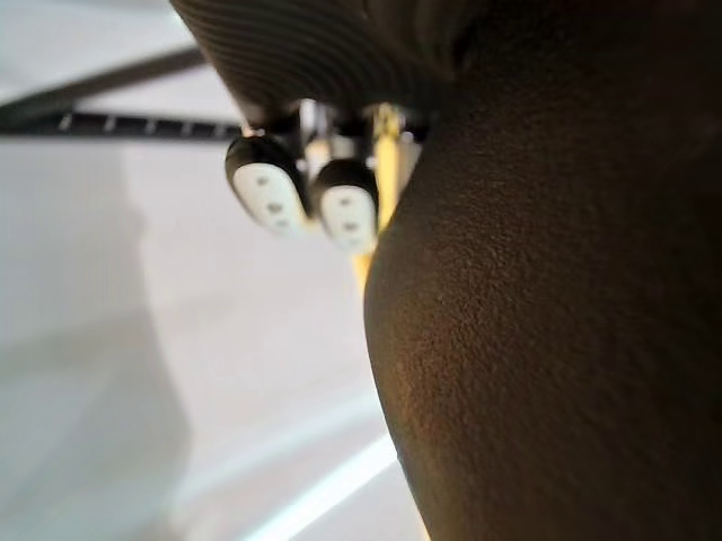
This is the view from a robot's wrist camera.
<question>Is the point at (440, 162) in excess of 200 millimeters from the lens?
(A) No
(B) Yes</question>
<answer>A</answer>
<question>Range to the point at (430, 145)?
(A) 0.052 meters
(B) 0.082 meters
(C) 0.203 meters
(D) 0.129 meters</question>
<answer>B</answer>
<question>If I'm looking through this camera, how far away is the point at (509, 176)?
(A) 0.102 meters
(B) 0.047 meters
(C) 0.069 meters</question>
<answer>C</answer>
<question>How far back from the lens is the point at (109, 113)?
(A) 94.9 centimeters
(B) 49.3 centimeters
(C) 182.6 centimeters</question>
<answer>B</answer>
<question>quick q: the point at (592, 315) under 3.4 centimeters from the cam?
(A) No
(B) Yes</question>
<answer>A</answer>
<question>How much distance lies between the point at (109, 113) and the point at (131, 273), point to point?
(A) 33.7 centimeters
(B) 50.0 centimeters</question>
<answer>A</answer>
